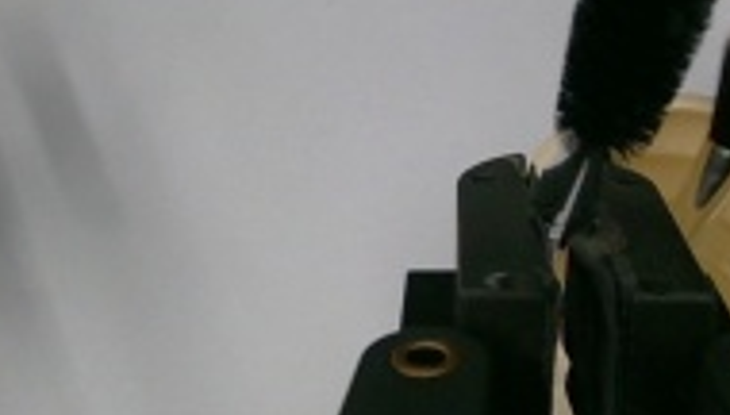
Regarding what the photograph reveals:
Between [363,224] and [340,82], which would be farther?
[340,82]

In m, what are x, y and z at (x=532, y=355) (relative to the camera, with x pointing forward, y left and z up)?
(0.076, -0.016, -0.014)

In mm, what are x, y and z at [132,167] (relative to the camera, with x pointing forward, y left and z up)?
(400, 106, 19)

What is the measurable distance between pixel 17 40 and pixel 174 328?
19.8cm

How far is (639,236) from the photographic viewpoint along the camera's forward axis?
82mm

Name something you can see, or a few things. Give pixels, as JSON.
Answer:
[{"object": "black bottle brush", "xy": [647, 5]}]

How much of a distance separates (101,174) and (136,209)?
2.9 cm

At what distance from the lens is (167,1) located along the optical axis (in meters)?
0.45

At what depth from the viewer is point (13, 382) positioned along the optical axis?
36.2 cm

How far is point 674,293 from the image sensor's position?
0.234 ft

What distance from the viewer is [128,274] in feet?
1.23

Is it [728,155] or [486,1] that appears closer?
[728,155]

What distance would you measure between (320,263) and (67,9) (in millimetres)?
216

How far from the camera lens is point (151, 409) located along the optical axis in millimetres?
343

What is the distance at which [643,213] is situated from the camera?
0.09m

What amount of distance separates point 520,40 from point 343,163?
102mm

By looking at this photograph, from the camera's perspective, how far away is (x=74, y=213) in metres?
0.40

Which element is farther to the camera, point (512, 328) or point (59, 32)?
point (59, 32)
